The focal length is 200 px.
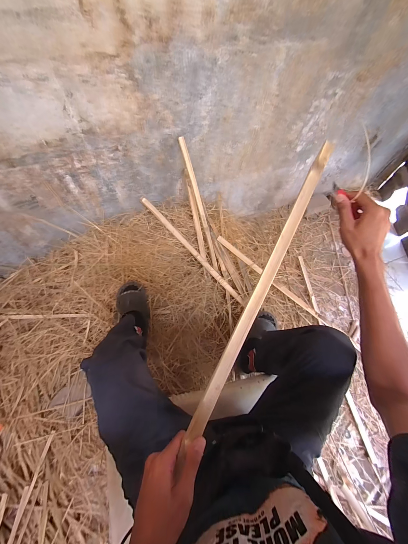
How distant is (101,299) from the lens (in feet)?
2.86

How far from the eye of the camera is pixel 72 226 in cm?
91.7

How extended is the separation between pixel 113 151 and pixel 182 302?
629 mm

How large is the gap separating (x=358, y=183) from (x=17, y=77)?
164.3 centimetres

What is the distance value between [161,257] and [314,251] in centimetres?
90.2

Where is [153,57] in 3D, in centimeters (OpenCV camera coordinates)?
(-13.5, -57.7, 53.3)

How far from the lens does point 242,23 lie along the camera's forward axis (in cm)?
53.9

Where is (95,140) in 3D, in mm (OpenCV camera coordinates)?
(-350, -425, 643)

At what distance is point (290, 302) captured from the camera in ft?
3.30

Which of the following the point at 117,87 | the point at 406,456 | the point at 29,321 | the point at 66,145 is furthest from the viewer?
the point at 29,321

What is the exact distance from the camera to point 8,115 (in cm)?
52.7

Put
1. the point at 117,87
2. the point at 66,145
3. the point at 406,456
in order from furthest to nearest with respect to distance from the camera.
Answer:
1. the point at 66,145
2. the point at 117,87
3. the point at 406,456

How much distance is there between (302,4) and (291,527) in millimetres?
1116

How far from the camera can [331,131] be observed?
0.93 m

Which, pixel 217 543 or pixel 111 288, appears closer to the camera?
pixel 217 543

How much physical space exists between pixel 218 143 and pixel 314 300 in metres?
0.87

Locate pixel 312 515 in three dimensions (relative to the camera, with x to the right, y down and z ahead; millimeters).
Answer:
(140, 316, 258)

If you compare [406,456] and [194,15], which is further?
[194,15]

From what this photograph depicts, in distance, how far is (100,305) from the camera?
86.7cm

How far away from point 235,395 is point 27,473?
30.04 inches

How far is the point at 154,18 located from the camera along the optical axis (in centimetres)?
47.8

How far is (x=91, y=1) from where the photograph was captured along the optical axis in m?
0.43

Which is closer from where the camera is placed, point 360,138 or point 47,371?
point 47,371
